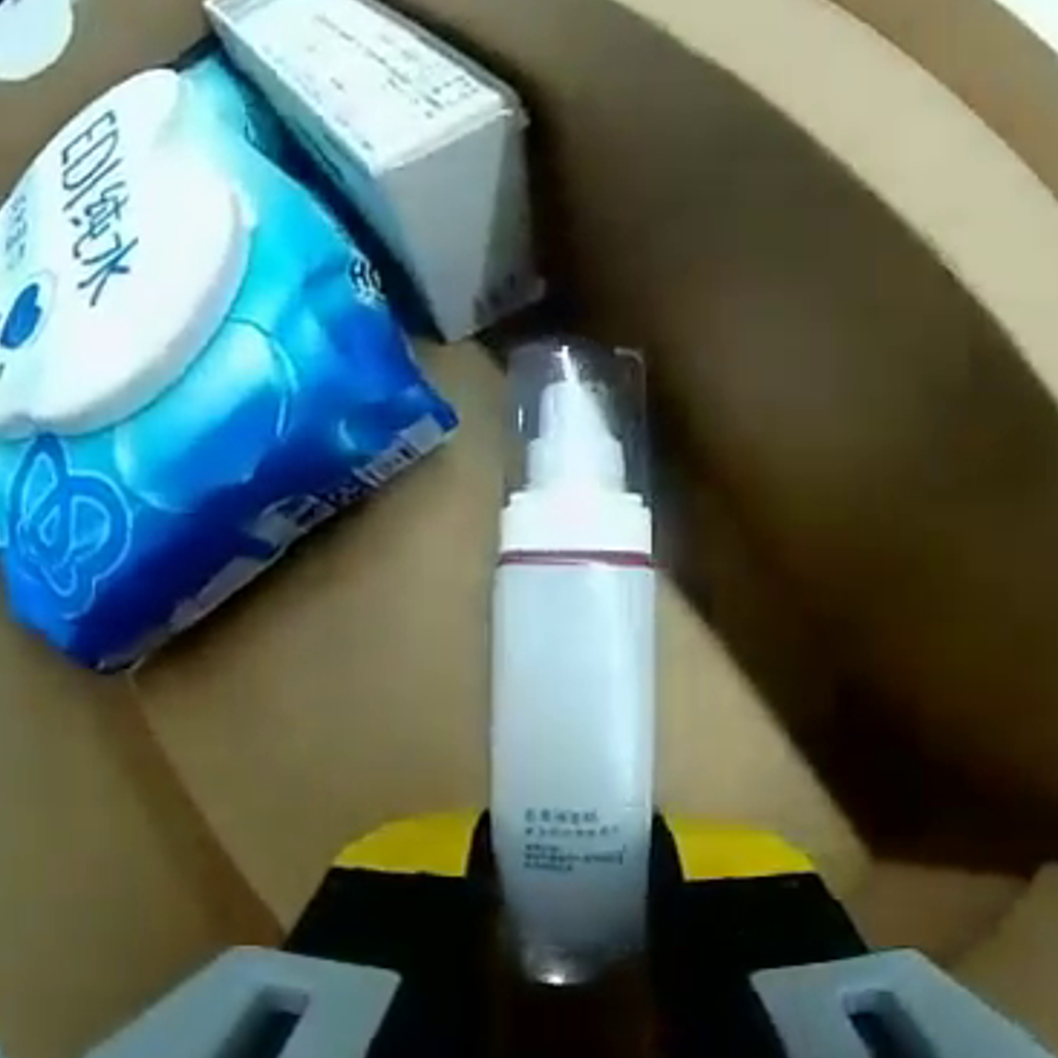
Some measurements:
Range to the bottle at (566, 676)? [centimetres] 10.0 cm
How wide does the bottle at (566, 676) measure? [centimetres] 2.8 cm
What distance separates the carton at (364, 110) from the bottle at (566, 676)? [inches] 4.0 in
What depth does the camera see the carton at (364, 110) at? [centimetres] 7.7 cm
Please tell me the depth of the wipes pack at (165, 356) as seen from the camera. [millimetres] 76 mm
